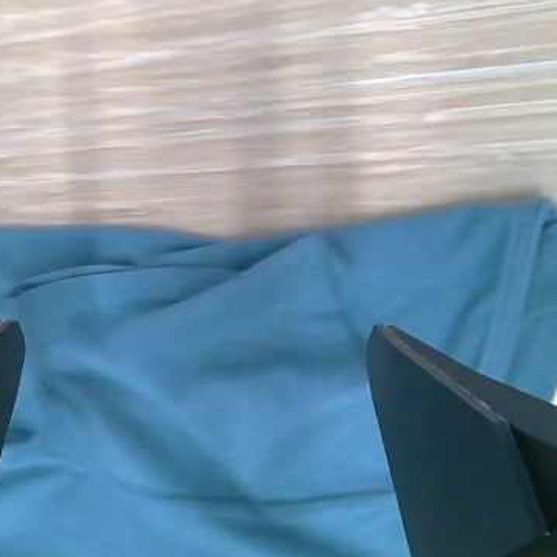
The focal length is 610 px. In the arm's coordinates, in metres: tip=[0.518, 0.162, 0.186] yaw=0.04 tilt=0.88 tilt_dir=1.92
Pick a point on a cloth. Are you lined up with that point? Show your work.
Cloth: pixel (193, 480)
Going straight down, the gripper lands at: (309, 285)
Error right in the picture ≈ -0.061 m
Error up in the picture ≈ -0.109 m
Picture right, in the arm's axes = (cos(yaw), sin(yaw)) = (cos(0.04), sin(0.04)) = (0.999, 0.040)
Picture up, in the arm's axes = (-sin(yaw), cos(yaw)) = (-0.040, 0.999)
Move = error right × picture right + error up × picture up = -0.061 × (0.999, 0.040) + (-0.109) × (-0.040, 0.999) = (-0.057, -0.111) m
Goal = tip + move = (0.518, 0.162) + (-0.057, -0.111) = (0.461, 0.051) m
Distance to move = √((-0.057)² + (-0.111)²) = 0.125 m
Lined up (within 0.02 m)? 0.125 ≥ 0.02, so no
